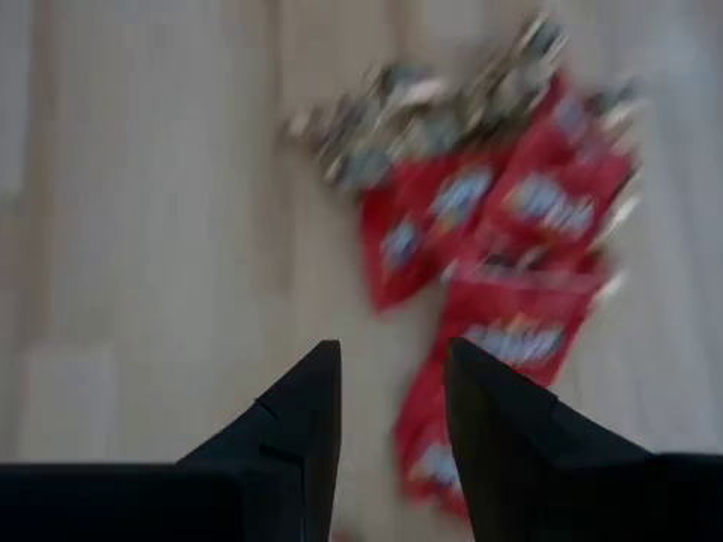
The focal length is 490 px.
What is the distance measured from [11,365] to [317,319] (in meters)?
0.152

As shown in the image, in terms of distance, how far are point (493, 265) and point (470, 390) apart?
0.172m

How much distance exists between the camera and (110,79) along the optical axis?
0.872ft

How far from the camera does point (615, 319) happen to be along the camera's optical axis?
0.305m

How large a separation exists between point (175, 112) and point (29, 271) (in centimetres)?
11.5

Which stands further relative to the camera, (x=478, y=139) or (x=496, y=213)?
(x=478, y=139)

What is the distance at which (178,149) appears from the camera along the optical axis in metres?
0.266

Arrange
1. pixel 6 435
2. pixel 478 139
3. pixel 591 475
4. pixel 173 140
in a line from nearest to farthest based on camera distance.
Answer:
pixel 591 475 < pixel 6 435 < pixel 173 140 < pixel 478 139

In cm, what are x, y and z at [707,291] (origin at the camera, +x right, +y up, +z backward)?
(22.1, -1.3, -32.4)

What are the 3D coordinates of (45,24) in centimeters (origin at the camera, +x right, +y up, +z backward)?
(-17.7, 13.8, -26.4)

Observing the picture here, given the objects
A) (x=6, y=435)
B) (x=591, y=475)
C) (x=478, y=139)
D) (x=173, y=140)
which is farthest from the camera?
(x=478, y=139)

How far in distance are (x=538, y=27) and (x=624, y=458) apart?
1.073 feet

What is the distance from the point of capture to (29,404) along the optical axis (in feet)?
0.743

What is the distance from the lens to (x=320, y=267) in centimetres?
27.1

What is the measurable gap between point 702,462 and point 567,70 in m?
0.349

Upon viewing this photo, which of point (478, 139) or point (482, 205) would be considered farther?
point (478, 139)

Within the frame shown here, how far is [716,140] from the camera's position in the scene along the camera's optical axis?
0.350 meters

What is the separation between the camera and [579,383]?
292mm

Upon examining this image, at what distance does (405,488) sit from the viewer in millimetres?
250

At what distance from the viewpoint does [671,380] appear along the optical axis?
305 mm

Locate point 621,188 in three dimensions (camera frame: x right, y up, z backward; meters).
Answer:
(0.153, 0.049, -0.298)

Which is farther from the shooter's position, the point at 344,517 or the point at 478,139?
the point at 478,139

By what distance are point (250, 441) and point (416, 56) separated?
299 millimetres
